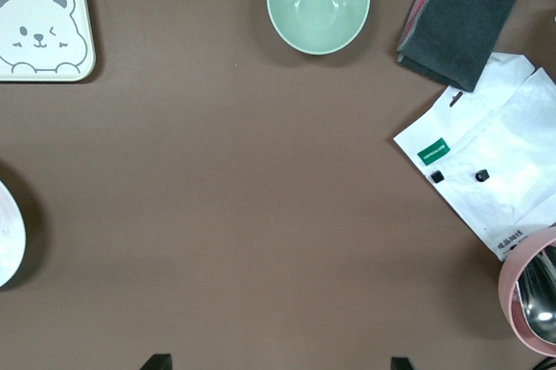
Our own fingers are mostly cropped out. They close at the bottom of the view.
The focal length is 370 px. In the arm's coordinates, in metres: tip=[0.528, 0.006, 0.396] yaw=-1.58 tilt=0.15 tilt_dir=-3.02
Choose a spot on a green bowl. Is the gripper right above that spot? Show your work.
Green bowl: at (318, 27)
Going straight down, the gripper lands at: (293, 201)
Error right in the picture ~ 0.035 m
Error up in the picture ~ 0.228 m
Picture right, in the arm's axes = (cos(yaw), sin(yaw)) = (cos(-1.58), sin(-1.58)) = (-0.009, -1.000)
Picture up, in the arm's axes = (-sin(yaw), cos(yaw)) = (1.000, -0.009)
Move = error right * picture right + error up * picture up = 0.035 * (-0.009, -1.000) + 0.228 * (1.000, -0.009) = (0.228, -0.037) m
Goal = tip + move = (0.528, 0.006) + (0.228, -0.037) = (0.756, -0.031) m
Length of the move = sqrt(0.228**2 + (-0.037)**2) = 0.231 m
Lined up (within 0.02 m)? 0.231 >= 0.02, so no
